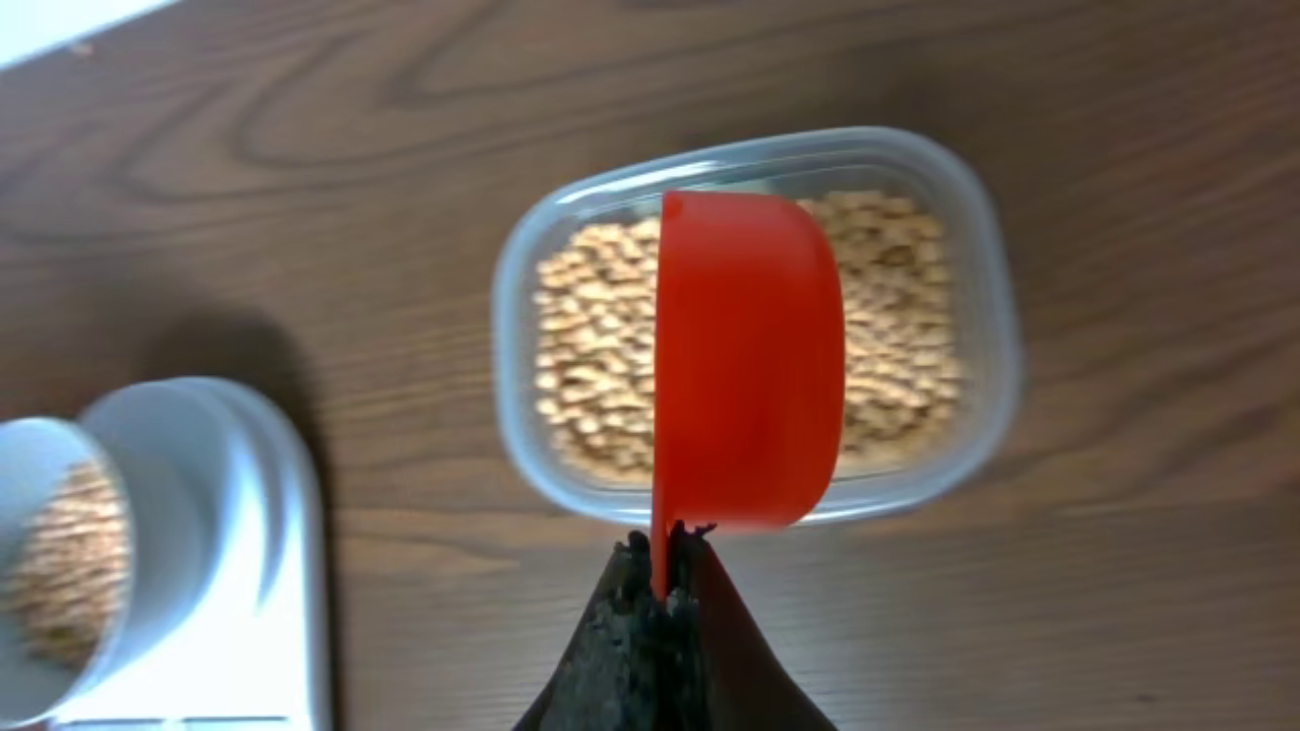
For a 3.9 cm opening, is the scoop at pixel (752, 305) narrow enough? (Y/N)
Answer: Y
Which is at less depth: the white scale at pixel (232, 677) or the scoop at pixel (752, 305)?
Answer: Going with the scoop.
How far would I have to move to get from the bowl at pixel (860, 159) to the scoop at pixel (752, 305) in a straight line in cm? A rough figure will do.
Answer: I'd say 14 cm.
